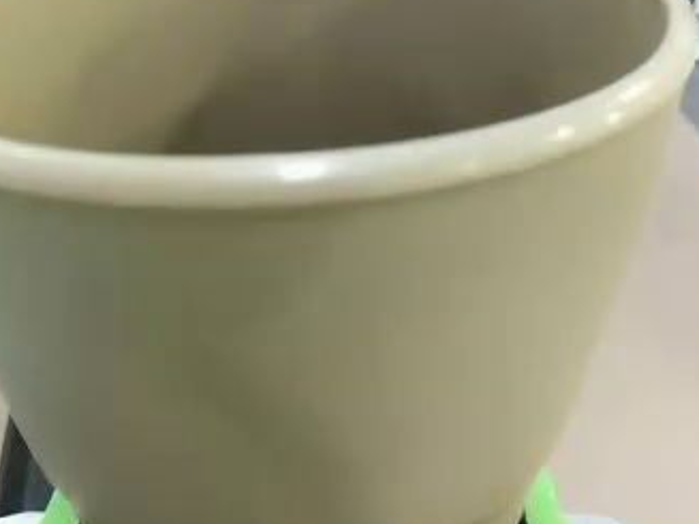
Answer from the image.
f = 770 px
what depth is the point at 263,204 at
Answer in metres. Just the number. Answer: 0.051
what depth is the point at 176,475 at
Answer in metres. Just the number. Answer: 0.072
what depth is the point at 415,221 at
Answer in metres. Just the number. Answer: 0.054
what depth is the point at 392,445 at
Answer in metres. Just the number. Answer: 0.070
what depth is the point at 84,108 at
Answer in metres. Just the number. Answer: 0.105
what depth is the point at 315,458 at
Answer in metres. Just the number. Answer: 0.069
